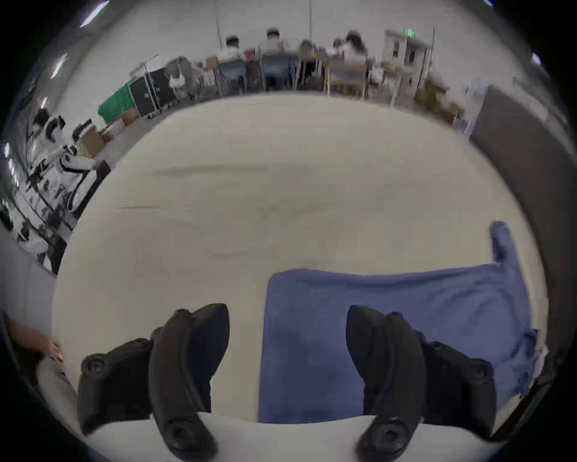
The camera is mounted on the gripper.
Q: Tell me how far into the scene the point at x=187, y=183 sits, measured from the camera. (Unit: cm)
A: Approximately 30.5 cm.
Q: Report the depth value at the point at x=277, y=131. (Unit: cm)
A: 40.8 cm.
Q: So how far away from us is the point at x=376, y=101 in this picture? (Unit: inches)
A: That's 89.7 in.
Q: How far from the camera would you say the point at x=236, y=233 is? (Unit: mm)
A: It's about 237 mm away.
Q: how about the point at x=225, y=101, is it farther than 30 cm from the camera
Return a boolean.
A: true
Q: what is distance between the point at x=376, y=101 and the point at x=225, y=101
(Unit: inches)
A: They're about 120.5 in apart.
